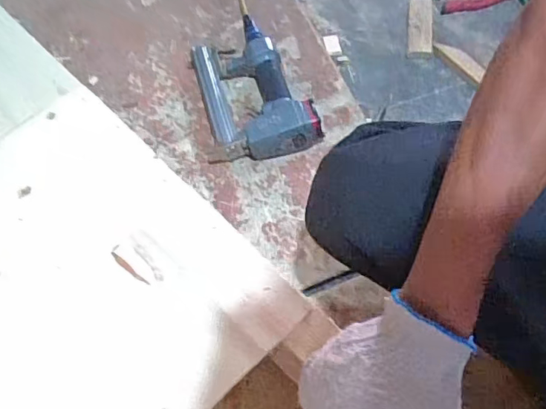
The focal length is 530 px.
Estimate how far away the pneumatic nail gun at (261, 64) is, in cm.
81.4
